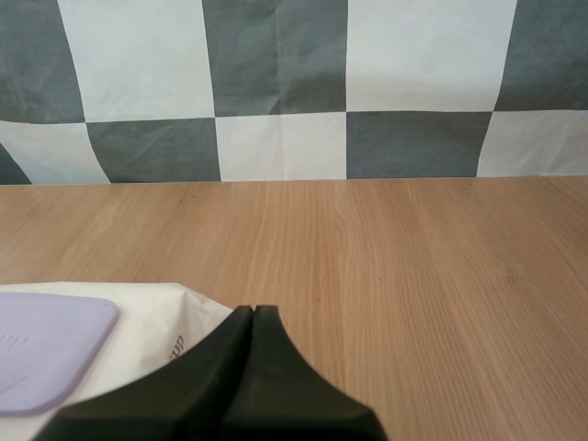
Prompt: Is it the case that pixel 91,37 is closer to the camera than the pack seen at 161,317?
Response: no

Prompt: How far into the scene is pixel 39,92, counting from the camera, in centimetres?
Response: approximately 41cm

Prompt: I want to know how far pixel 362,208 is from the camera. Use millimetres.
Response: approximately 384mm

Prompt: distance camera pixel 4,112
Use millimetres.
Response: approximately 430mm

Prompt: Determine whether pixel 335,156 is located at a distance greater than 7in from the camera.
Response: yes

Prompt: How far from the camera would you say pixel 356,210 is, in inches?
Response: approximately 15in

